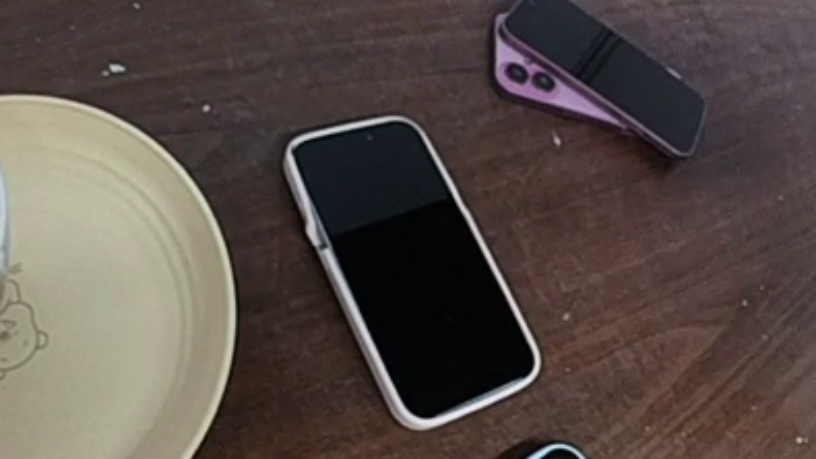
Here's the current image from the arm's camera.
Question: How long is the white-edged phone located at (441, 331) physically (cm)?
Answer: 15.3 centimetres.

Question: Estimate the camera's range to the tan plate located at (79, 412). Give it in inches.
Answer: 9.4 inches.

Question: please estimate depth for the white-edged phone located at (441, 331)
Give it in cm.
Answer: 30.8 centimetres.

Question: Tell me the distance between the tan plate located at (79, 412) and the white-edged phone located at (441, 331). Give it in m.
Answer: 0.159 metres.

